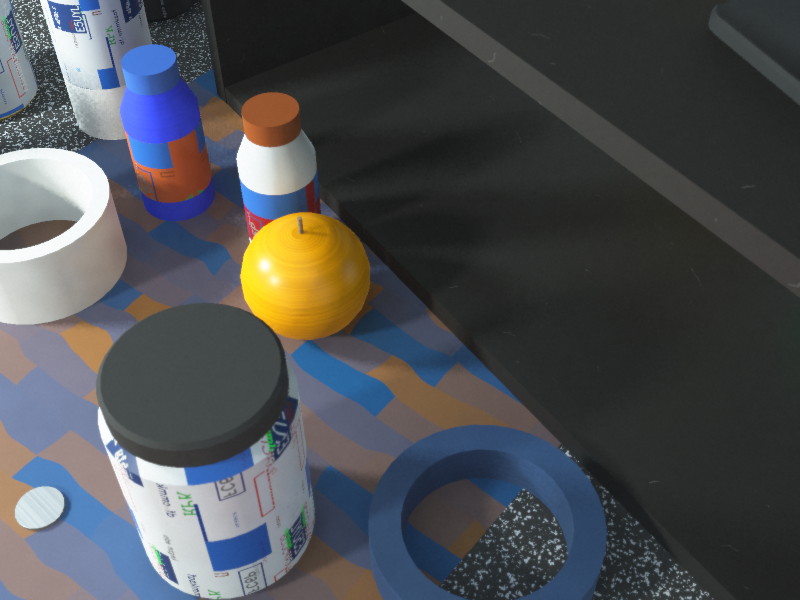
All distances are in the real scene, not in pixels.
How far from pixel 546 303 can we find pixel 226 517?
0.228m

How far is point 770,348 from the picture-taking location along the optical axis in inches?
20.59

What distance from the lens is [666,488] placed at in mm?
466

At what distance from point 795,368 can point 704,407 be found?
0.057 meters

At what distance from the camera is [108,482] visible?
0.487 metres

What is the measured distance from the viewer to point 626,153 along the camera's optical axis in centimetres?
36.1

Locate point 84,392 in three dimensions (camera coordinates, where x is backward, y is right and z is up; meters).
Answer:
(-0.524, -0.164, -0.048)

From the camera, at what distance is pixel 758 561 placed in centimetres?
44.1

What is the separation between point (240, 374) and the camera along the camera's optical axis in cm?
38.2

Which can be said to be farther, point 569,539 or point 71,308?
point 71,308

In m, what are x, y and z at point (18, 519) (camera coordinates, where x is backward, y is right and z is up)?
(-0.471, -0.178, -0.103)

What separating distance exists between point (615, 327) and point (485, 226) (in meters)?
0.102

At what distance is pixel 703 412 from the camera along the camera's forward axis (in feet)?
1.626

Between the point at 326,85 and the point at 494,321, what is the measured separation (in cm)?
23.8

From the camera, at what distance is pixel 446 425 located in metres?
0.508

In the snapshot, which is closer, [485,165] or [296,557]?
[296,557]

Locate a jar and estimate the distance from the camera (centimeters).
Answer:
[208,447], 36.3 centimeters

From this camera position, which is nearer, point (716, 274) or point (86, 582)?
point (86, 582)
